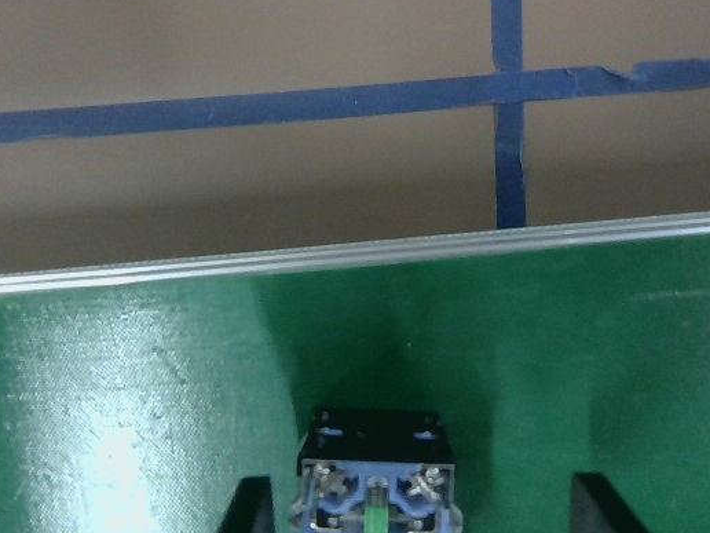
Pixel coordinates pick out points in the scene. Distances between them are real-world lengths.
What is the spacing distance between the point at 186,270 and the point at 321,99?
0.278 ft

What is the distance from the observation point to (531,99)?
212 millimetres

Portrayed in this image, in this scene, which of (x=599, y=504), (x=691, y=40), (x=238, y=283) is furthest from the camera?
(x=691, y=40)

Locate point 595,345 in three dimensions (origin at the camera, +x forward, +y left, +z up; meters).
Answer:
(0.159, -0.061, -0.020)

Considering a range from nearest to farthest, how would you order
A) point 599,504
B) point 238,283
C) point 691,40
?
point 599,504 → point 238,283 → point 691,40

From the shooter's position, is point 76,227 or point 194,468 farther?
point 76,227

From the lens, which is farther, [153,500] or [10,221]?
[10,221]

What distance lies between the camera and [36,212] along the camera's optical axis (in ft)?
0.734

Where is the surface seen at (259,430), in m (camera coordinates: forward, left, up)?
(0.166, 0.025, -0.042)

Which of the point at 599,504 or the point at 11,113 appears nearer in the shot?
the point at 599,504

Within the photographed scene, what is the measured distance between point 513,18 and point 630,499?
150 millimetres

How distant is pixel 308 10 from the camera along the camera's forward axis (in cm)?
20.9

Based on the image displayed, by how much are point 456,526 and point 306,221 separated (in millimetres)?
114

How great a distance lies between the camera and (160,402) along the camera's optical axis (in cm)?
16.5

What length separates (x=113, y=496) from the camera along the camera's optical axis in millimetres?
169

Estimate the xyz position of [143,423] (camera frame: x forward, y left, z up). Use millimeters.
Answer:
(166, 54, -41)

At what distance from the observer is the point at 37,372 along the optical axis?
165mm

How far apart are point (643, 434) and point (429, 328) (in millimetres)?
63

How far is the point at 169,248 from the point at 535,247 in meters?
0.129

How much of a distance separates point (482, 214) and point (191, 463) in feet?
0.402

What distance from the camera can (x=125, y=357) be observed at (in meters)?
0.163

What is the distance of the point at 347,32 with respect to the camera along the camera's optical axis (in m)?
0.210

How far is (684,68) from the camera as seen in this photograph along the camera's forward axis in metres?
0.208
